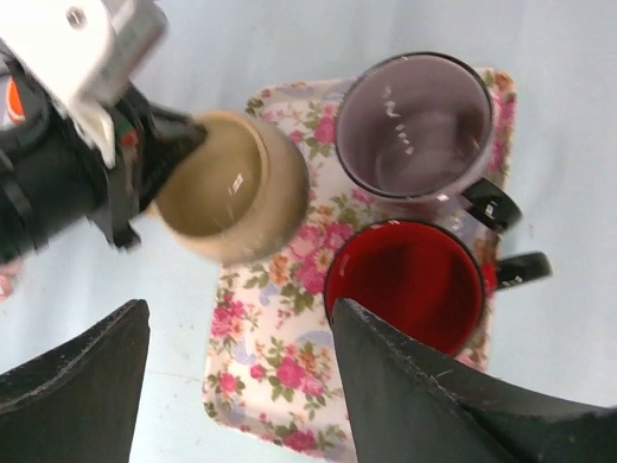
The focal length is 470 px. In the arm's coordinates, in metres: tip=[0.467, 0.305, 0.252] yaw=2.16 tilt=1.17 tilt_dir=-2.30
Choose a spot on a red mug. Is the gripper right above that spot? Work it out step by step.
Red mug: pixel (408, 271)
Spot straight below the gripper: (402, 334)
Offset right in the picture ≈ 0.010 m
Offset up in the picture ≈ 0.045 m
Picture right, in the arm's axes = (cos(yaw), sin(yaw)) = (cos(2.16), sin(2.16)) = (-0.556, 0.831)
Picture up, in the arm's axes = (-sin(yaw), cos(yaw)) = (-0.831, -0.556)
Move = offset right · picture right + offset up · picture up = 0.010 · (-0.556, 0.831) + 0.045 · (-0.831, -0.556) = (-0.043, -0.017) m
New position = tip + move = (0.467, 0.305) + (-0.043, -0.017) = (0.424, 0.288) m
Length of the move = √((-0.043)² + (-0.017)²) = 0.046 m
Lined up (within 0.02 m)? 0.046 ≥ 0.02, so no
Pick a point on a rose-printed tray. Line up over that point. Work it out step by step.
Rose-printed tray: pixel (271, 384)
Spot straight below the gripper: (402, 334)
Offset right in the picture ≈ -0.109 m
Offset up in the picture ≈ -0.038 m
Picture right, in the arm's axes = (cos(yaw), sin(yaw)) = (cos(2.16), sin(2.16)) = (-0.556, 0.831)
Picture up, in the arm's axes = (-sin(yaw), cos(yaw)) = (-0.831, -0.556)
Move = offset right · picture right + offset up · picture up = -0.109 · (-0.556, 0.831) + (-0.038) · (-0.831, -0.556) = (0.092, -0.069) m
New position = tip + move = (0.467, 0.305) + (0.092, -0.069) = (0.559, 0.236) m
Length of the move = √(0.092² + (-0.069)²) = 0.115 m
Lined up to begin with (within 0.02 m)? 0.115 ≥ 0.02, so no
